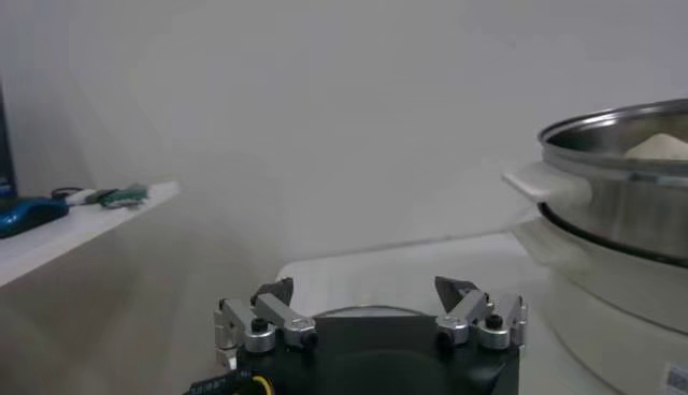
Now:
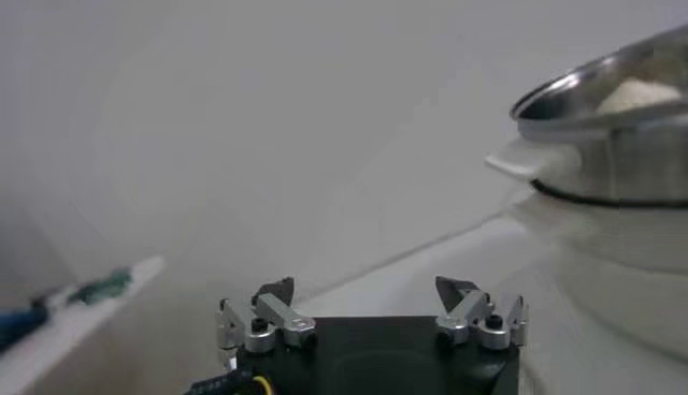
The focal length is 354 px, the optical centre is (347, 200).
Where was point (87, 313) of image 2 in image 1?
[100, 216]
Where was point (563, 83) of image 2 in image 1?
[599, 120]
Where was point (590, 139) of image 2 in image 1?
[608, 178]
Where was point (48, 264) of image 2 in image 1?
[72, 164]
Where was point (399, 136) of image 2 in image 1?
[428, 130]
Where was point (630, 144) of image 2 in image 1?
[643, 193]
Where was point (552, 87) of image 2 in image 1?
[586, 121]
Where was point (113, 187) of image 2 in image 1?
[146, 108]
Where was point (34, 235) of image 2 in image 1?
[65, 134]
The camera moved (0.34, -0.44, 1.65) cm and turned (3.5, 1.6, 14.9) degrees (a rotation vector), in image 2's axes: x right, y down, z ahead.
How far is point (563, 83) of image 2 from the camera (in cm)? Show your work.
Match in image 1: (599, 120)
Lens distortion: small
With the camera's turn undone = (599, 120) rotated by (-3.5, -1.6, -14.9) degrees = (555, 85)
Disparity in x = 555 - 563 = -8 px, too small to triangulate
Estimated depth ≈ 41.1 cm
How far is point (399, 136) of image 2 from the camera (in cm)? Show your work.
Match in image 1: (428, 130)
Lens distortion: small
With the camera's turn undone = (428, 130) rotated by (-3.5, -1.6, -14.9) degrees = (399, 135)
Disparity in y = 135 - 136 = -1 px, too small to triangulate
Estimated depth ≈ 60.3 cm
